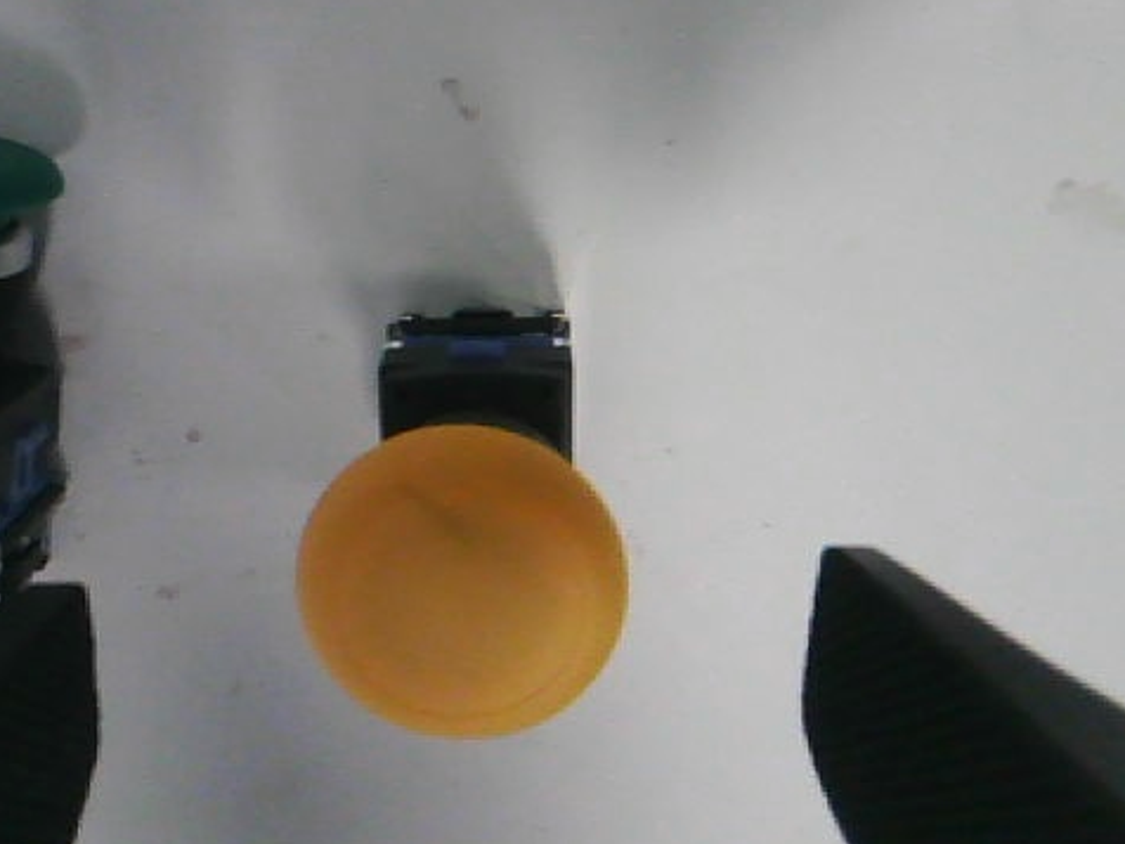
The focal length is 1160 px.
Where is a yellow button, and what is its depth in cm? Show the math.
Pixel: (464, 575)
Endpoints: (298, 581), (627, 581)
Size in the image = 627 - 298 = 329 px
Physical size ≈ 3.8 cm
Depth = focal length * physical size / size in the image = 1160 * 3.8 / 329 = 13.4 cm
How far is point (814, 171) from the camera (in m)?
0.200
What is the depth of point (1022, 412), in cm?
20.8
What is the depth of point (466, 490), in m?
0.129
